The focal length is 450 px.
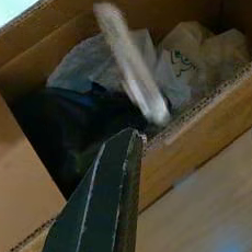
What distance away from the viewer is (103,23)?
49.9 cm

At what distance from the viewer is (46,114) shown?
1.709ft

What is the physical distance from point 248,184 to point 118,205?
2.231 feet

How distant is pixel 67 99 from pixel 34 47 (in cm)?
8.5

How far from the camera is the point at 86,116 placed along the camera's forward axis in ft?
1.768

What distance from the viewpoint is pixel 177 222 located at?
721 mm

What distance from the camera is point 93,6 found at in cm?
48.1

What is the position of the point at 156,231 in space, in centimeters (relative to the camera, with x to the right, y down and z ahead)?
(4.8, 16.7, 72.2)

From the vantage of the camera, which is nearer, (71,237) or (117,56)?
(71,237)

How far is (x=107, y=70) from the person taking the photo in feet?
1.831

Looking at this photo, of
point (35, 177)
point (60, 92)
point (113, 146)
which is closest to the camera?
point (113, 146)

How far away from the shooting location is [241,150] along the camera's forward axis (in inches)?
29.02

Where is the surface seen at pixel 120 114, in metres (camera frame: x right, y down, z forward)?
(-0.007, -0.015, 0.555)

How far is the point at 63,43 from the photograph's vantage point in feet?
1.668

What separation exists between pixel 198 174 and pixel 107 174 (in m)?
0.666

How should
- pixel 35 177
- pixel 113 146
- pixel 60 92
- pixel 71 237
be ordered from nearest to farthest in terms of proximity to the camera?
1. pixel 71 237
2. pixel 113 146
3. pixel 35 177
4. pixel 60 92

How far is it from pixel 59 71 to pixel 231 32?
27.6 cm

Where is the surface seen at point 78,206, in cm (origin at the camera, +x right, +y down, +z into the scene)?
(-0.8, 1.4, 7.9)

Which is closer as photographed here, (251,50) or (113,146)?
(113,146)

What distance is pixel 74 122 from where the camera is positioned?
0.525 metres

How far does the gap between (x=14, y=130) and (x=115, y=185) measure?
39.9cm

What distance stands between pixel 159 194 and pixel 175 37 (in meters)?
0.243

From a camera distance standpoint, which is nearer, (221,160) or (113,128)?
(113,128)
